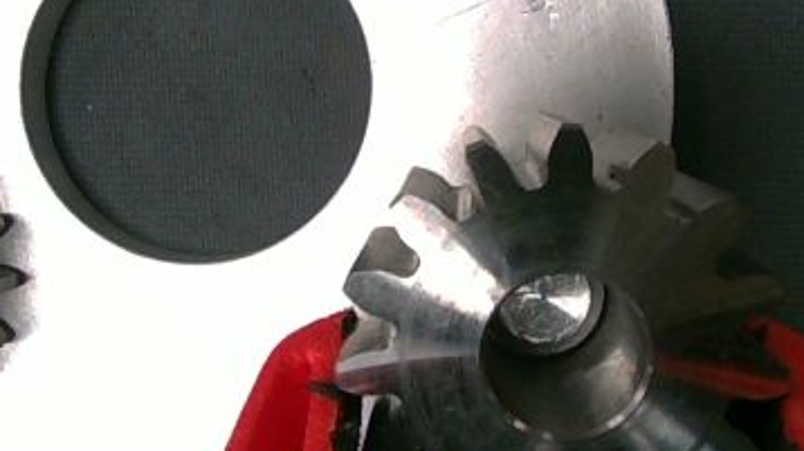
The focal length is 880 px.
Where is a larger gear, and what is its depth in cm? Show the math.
Location: (551, 346)
Edges: (346, 348), (760, 348)
Size in the image = 760 - 346 = 414 px
True size ~ 3.8 cm
Depth = focal length * true size / size in the image = 880 * 3.8 / 414 = 8.1 cm
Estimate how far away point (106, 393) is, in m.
0.126
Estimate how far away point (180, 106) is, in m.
0.133
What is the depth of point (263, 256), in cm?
12.7
